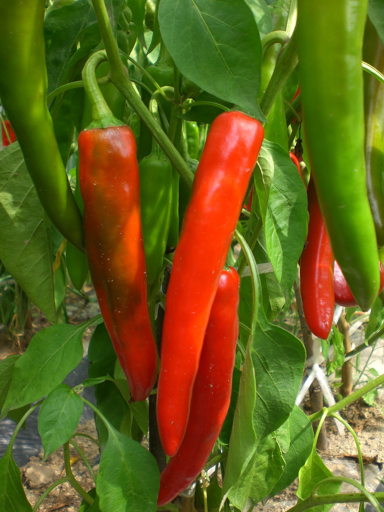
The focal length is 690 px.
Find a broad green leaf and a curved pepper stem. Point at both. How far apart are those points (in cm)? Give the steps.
Broad green leaf: pixel (271, 396), depth ≈ 33.9 cm
Curved pepper stem: pixel (97, 95), depth ≈ 31.8 cm
Difference in the image plane ≈ 16.6 cm
Depth difference = 33.9 − 31.8 = 2.1 cm
Straight-line distance = √(difference in the image plane² + depth difference²) = √(16.6² + 2.1²) = 16.7 cm
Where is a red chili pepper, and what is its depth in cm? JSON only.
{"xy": [203, 262], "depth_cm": 30.5}
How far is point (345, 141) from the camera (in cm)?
27.5
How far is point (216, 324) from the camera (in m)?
0.33
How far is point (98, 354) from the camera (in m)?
0.44
